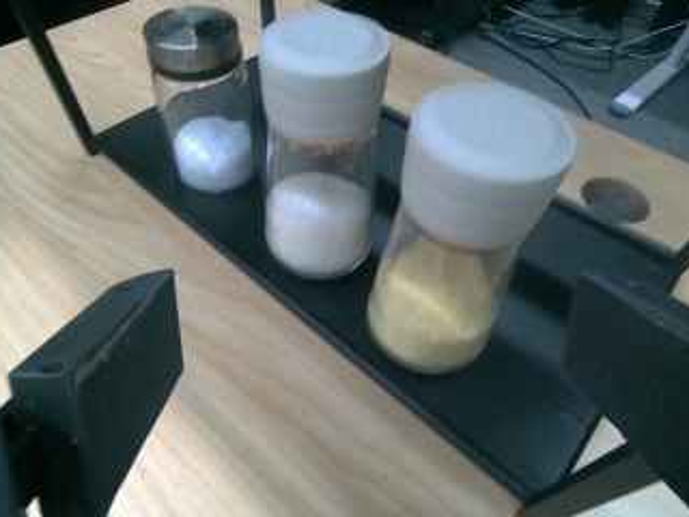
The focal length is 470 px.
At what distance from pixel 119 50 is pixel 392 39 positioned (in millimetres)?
275

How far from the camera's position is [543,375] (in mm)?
248

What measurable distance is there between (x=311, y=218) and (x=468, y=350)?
100 millimetres

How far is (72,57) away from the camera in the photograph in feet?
1.419

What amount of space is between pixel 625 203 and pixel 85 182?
0.397m

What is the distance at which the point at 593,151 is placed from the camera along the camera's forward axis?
391 millimetres

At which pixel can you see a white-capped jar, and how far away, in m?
(321,138), 0.198 m

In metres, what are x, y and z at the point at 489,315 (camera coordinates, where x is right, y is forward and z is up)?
(0.066, 0.216, -0.026)

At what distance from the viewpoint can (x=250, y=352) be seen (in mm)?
254

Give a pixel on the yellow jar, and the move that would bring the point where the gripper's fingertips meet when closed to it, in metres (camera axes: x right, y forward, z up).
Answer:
[461,231], offset (0.037, 0.054, 0.016)

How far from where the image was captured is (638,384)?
7.8 cm

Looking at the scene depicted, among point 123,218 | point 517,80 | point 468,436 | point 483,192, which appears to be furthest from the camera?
point 517,80

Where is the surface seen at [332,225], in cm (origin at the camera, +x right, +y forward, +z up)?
(-0.6, 23.9, 1.7)

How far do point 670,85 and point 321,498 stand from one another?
83.15 inches

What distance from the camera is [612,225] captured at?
0.324m

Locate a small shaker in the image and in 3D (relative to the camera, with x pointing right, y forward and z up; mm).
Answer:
(199, 98), at (-82, 261, 91)

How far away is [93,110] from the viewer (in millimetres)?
382

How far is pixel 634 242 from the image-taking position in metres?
0.322

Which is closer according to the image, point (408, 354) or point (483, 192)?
point (483, 192)
